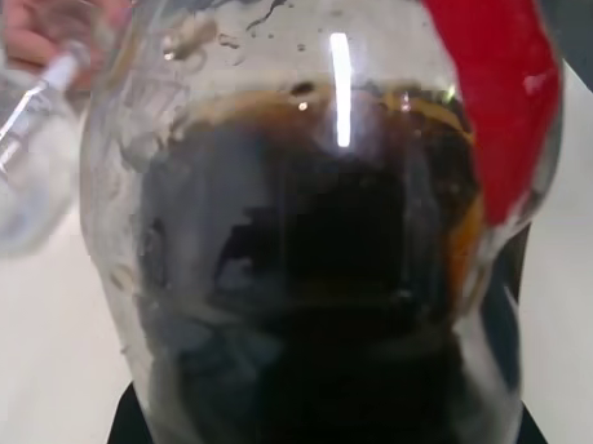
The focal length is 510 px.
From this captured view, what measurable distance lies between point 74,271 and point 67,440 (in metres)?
0.095

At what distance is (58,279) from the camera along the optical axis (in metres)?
0.243

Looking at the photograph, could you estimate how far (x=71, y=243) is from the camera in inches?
10.34

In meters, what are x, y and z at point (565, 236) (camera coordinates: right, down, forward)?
(0.118, 0.007, 0.233)

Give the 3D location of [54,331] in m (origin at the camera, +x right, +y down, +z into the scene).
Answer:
(-0.107, 0.049, 0.217)

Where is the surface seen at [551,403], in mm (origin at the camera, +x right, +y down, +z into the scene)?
(84, 60, 173)

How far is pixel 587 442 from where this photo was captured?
0.162 meters

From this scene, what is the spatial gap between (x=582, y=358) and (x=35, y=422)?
0.200 meters

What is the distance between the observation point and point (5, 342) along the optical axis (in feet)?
0.702

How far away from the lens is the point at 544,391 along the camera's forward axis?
176mm

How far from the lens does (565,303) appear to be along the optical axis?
205 mm

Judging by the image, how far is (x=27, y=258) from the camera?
10.11 inches

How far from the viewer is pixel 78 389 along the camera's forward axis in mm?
191

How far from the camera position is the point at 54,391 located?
0.191 m
